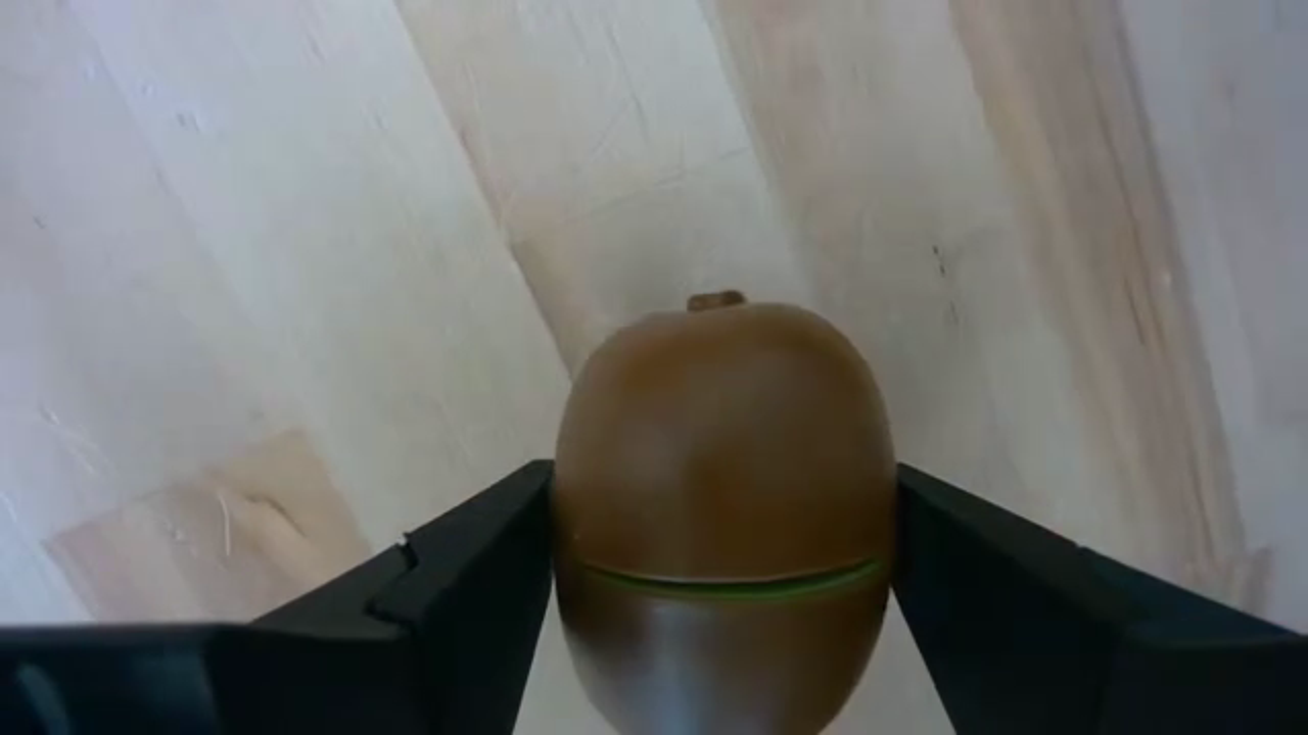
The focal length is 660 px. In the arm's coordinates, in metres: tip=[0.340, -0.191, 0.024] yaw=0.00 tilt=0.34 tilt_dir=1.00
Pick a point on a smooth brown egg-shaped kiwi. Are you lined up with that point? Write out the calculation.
Smooth brown egg-shaped kiwi: pixel (728, 501)
Spot straight below the gripper: (721, 493)
Error right in the picture ~ -0.005 m
Error up in the picture ~ 0.004 m
Picture right, in the arm's axes = (cos(yaw), sin(yaw)) = (cos(0.00), sin(0.00)) = (1.000, 0.000)
Picture up, in the arm's axes = (-sin(yaw), cos(yaw)) = (0.000, 1.000)
Move = error right * picture right + error up * picture up = -0.005 * (1.000, 0.000) + 0.004 * (0.000, 1.000) = (-0.005, 0.004) m
Goal = tip + move = (0.340, -0.191) + (-0.005, 0.004) = (0.335, -0.187) m
Distance to move = sqrt((-0.005)**2 + 0.004**2) = 0.006 m
Lined up (within 0.02 m)? 0.006 < 0.02, so yes
